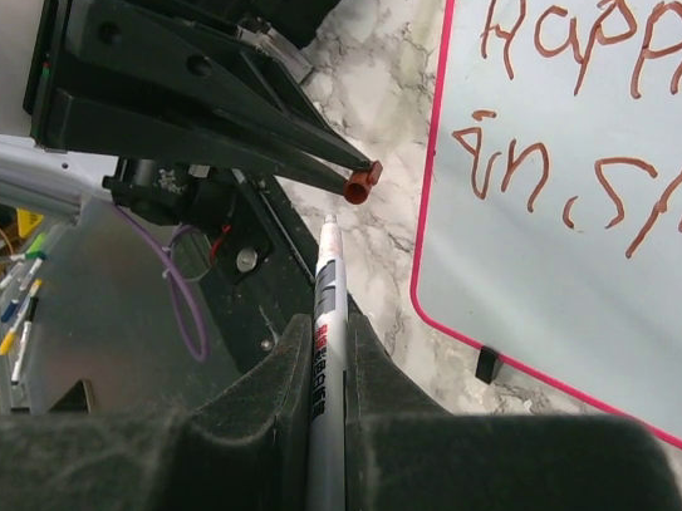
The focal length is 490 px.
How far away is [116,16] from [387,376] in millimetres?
158

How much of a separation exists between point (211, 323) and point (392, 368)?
503 mm

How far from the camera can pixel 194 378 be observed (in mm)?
569

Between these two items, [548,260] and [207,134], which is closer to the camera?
[207,134]

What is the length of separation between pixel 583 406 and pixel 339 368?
30.6cm

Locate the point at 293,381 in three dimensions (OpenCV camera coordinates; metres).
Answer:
(-0.009, 0.023, 0.091)

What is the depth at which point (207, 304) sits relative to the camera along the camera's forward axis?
0.586m

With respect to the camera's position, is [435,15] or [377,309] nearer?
[377,309]

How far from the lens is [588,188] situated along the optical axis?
28.1 centimetres

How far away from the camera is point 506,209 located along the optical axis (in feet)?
1.052

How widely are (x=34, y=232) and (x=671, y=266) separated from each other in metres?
0.961

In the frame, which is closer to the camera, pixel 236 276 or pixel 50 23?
pixel 50 23

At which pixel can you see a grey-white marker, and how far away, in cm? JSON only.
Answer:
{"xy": [324, 332], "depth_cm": 12.4}

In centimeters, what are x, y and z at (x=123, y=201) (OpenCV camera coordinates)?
(-21.5, -5.3, 49.4)

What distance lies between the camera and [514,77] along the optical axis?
29.3 centimetres

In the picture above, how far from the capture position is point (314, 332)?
0.125m

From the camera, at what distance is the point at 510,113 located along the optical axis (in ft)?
0.989

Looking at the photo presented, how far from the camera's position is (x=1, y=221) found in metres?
2.156
